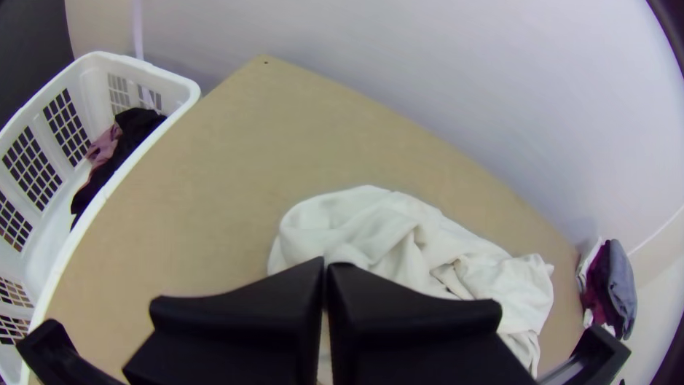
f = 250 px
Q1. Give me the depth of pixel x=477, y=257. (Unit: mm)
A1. The depth is 273 millimeters.

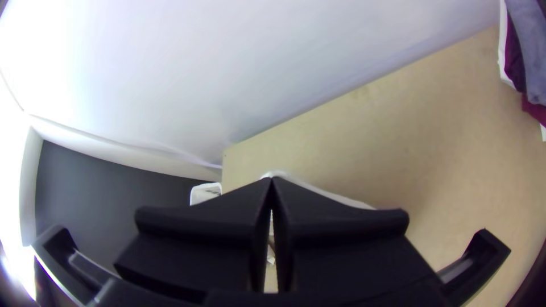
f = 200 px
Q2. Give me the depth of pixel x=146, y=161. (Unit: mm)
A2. The depth is 1100 millimeters.

